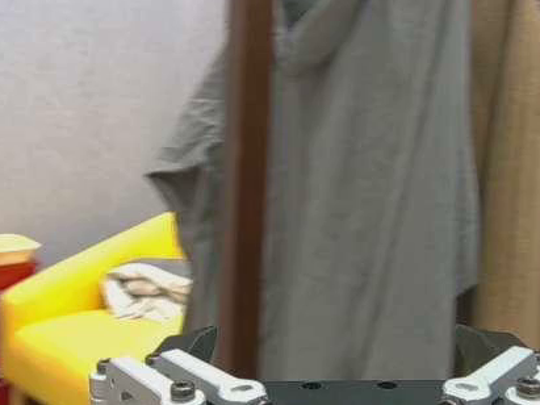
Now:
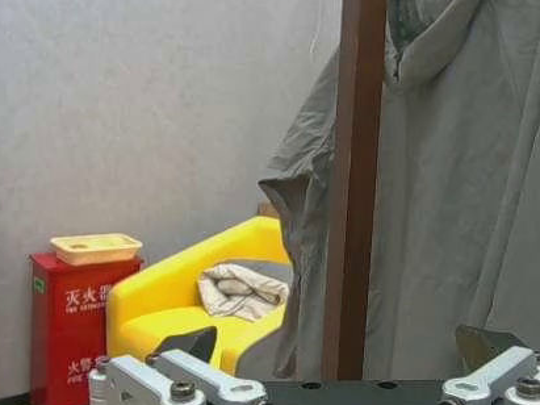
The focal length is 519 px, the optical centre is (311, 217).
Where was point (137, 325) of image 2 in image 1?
[31, 333]
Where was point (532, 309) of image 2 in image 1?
[424, 310]
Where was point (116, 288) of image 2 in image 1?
[7, 294]
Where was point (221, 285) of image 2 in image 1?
[128, 287]
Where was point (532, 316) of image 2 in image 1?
[424, 317]
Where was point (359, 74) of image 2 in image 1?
[244, 57]
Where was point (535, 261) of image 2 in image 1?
[426, 259]
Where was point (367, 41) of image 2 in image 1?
[252, 21]
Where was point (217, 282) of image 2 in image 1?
[123, 283]
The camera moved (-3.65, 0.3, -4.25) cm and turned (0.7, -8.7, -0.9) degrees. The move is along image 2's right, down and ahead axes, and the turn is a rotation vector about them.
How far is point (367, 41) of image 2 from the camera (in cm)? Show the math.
Same point in image 1: (252, 21)
Lens distortion: small
Without the rotation = (252, 21) rotated by (-0.7, 8.7, 0.9) degrees = (334, 29)
Shift in x = 334 - 367 = -33 px
Pixels from centre = 334 - 311 = 23 px
Depth = (focal length × move right - pixels from centre × move ahead) / shift = (519 × (-3.65) - 23 × (-4.25)) / (-33) = (-1894.35 - (-97.75)) / (-33) = -1796.6 / (-33) = 54.4 cm
